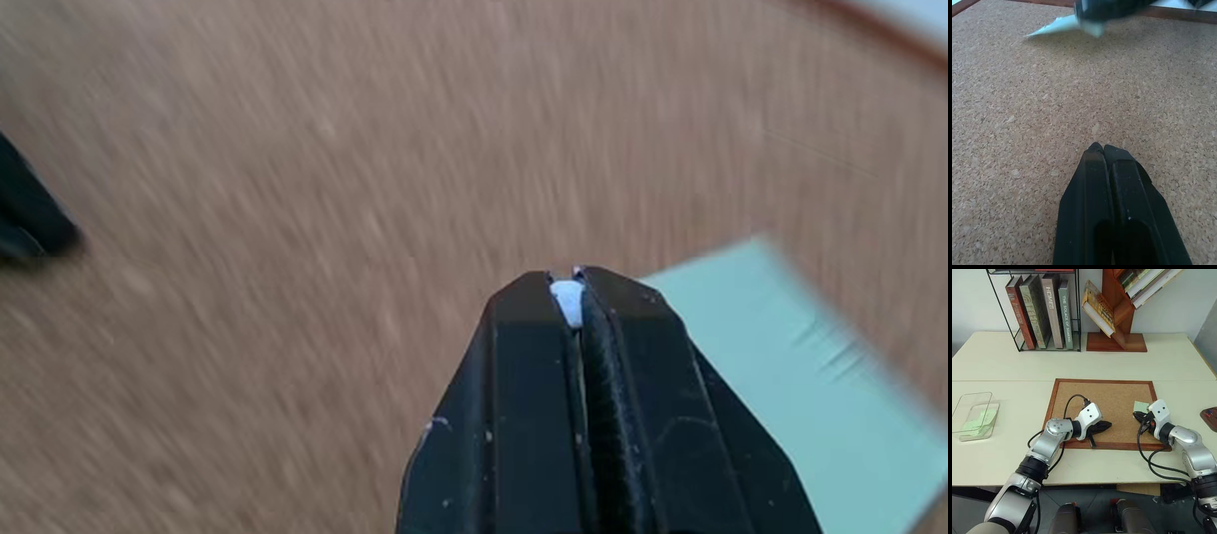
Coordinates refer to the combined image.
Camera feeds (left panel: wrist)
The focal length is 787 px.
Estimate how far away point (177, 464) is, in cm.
11.3
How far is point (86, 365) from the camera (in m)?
0.12
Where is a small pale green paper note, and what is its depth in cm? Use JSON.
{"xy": [813, 408], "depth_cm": 13.5}
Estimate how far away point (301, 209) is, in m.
0.15
